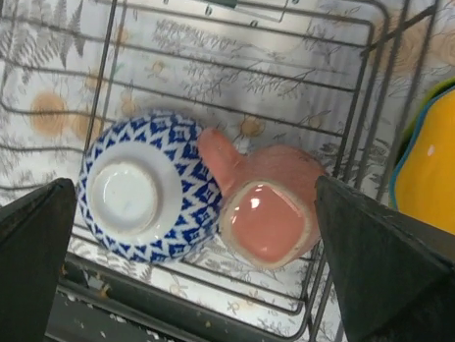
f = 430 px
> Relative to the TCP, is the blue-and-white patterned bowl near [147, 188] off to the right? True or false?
False
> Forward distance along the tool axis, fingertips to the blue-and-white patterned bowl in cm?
6 centimetres
